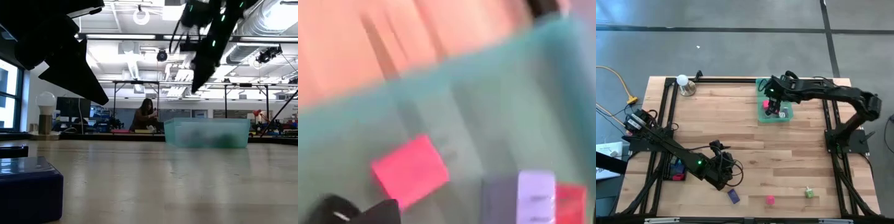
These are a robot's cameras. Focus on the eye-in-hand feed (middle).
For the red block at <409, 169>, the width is 3.9 centimeters.
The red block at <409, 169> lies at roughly 20.9 centimeters from the camera.
